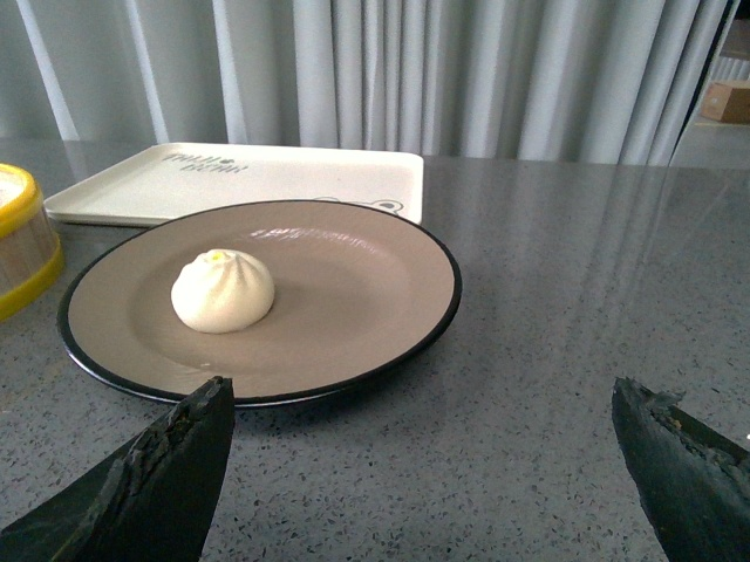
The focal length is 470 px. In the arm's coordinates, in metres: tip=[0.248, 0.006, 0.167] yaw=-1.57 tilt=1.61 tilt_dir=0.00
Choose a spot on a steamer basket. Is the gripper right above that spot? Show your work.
Steamer basket: at (29, 242)
Going straight down, the gripper lands: below the picture
Error right in the picture ≈ -0.257 m
Error up in the picture ≈ 0.228 m
Picture right, in the arm's axes = (cos(yaw), sin(yaw)) = (cos(-1.57), sin(-1.57)) = (0.001, -1.000)
Picture up, in the arm's axes = (-sin(yaw), cos(yaw)) = (1.000, 0.001)
Move = error right × picture right + error up × picture up = -0.257 × (0.001, -1.000) + 0.228 × (1.000, 0.001) = (0.228, 0.257) m
New position = tip + move = (0.248, 0.006) + (0.228, 0.257) = (0.476, 0.263) m
Length of the move = √(0.228² + 0.257²) = 0.344 m
Lined up (within 0.02 m)? 0.344 ≥ 0.02, so no
